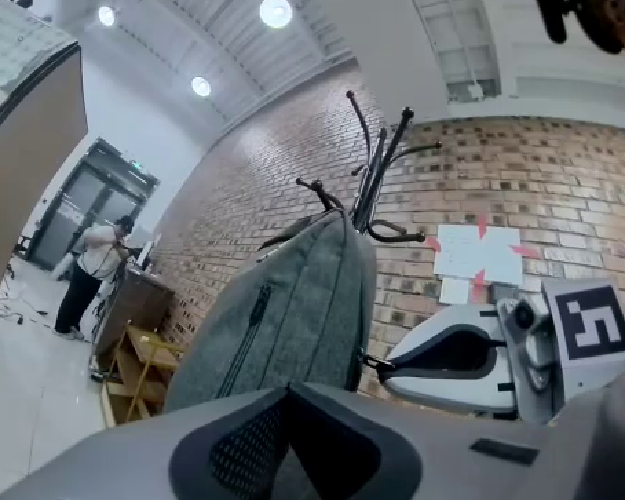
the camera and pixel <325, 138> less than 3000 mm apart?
Yes.
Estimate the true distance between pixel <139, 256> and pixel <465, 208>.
Measured in 3D, the distance from pixel <139, 256> to pixel <465, 208> is 3401 mm.
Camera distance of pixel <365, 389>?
Relative to the camera, pixel <365, 389> sits at a depth of 563 mm.
